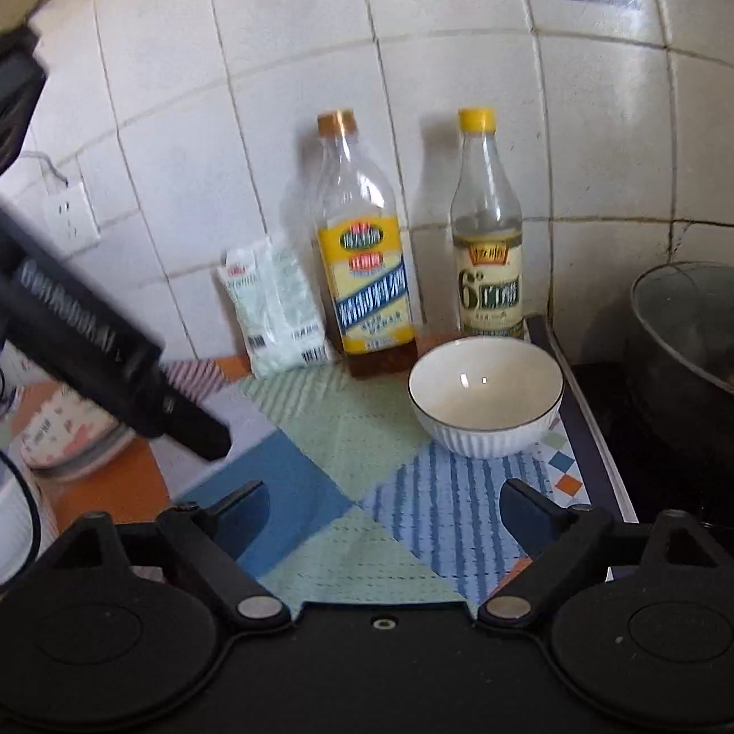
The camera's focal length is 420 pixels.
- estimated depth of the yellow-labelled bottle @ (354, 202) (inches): 13.3
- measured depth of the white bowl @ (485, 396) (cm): 33.8
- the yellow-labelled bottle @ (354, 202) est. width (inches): 2.8
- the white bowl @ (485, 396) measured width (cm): 11.1
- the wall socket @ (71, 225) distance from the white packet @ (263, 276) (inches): 11.6
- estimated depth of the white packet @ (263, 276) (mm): 415
